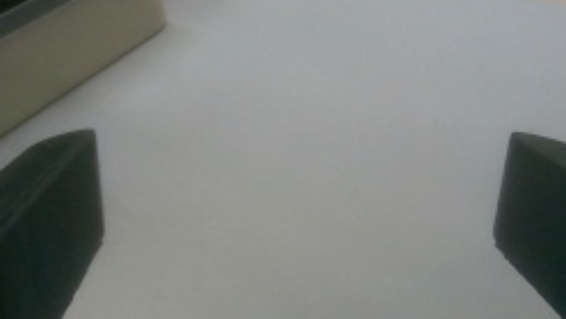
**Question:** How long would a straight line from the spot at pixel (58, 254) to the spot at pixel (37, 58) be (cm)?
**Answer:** 36.7 centimeters

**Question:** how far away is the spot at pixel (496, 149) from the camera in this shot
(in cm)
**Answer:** 30.1 centimeters

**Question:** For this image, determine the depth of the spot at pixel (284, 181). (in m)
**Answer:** 0.307 meters

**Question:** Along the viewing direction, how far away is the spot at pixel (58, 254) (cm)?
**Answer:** 7.5 centimeters

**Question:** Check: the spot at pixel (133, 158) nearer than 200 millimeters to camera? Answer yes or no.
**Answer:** no

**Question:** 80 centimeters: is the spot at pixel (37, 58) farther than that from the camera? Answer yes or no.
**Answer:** no

